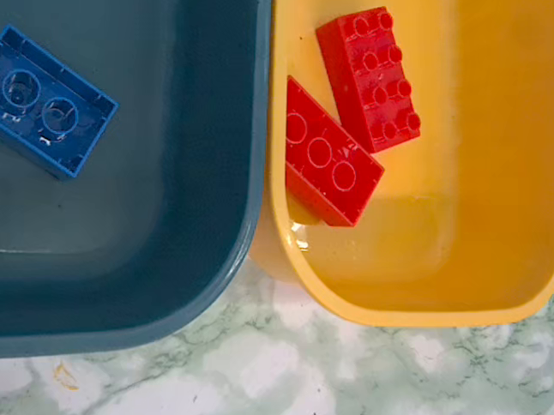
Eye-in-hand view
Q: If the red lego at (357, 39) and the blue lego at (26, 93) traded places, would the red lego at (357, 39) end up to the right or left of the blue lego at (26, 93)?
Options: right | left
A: left
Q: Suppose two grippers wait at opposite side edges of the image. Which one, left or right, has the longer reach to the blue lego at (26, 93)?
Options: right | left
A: right
